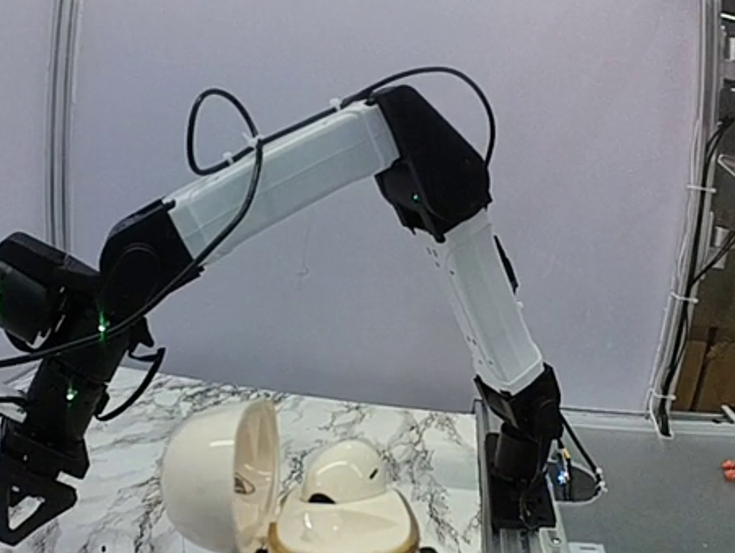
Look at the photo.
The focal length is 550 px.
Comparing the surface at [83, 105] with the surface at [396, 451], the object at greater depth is the surface at [83, 105].
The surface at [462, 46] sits 28.1 inches from the camera.
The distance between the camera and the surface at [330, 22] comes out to 29.0 inches.
